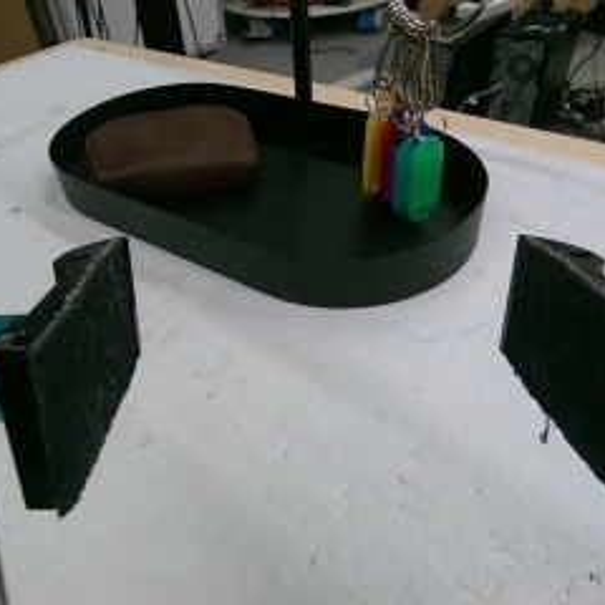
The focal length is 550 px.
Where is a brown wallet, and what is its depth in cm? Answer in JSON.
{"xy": [177, 152], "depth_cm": 34.0}
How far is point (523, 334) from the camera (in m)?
0.112
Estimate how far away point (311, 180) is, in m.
0.359
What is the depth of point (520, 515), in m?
0.182
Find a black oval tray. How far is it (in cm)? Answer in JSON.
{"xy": [298, 238], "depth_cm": 31.0}
